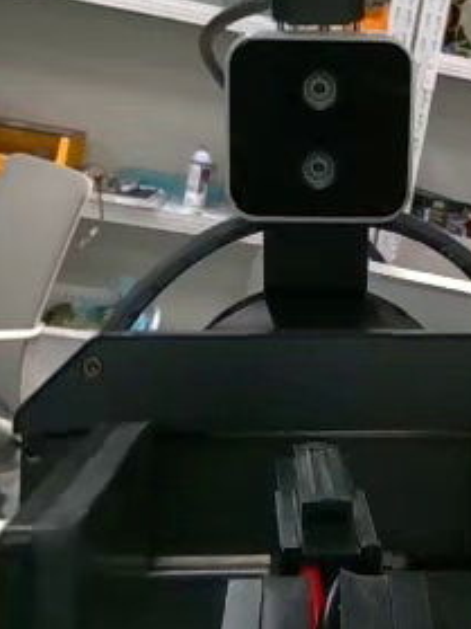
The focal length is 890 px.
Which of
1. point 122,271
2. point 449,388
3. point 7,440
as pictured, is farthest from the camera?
point 122,271

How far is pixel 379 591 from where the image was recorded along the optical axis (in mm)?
108

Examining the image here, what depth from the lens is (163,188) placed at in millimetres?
2719

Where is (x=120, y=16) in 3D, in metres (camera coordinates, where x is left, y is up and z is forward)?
(0.352, 0.912, 2.677)

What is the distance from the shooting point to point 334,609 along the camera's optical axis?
10.7cm

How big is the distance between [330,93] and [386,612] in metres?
0.13

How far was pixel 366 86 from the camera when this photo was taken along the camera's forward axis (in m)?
0.20

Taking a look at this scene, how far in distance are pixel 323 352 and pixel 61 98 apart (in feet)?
8.80

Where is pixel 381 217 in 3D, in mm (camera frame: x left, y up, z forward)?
(-35, 23, 207)

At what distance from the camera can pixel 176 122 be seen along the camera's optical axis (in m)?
2.75

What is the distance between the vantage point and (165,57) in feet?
8.89

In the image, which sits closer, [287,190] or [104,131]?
[287,190]

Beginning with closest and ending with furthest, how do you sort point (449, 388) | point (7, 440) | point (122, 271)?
point (449, 388), point (7, 440), point (122, 271)

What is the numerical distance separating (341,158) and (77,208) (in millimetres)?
1628

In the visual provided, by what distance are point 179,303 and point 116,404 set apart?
2.66 metres

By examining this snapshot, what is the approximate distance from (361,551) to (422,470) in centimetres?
7.3

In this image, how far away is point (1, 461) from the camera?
70.23 inches

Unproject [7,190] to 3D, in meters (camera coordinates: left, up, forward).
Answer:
(0.494, 0.277, 1.996)

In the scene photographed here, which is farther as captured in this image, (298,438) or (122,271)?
(122,271)

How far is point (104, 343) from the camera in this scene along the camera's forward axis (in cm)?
19.1

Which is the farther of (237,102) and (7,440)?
(7,440)

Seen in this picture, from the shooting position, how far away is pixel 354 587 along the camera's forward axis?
0.11m

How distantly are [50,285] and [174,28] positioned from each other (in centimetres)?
125.7
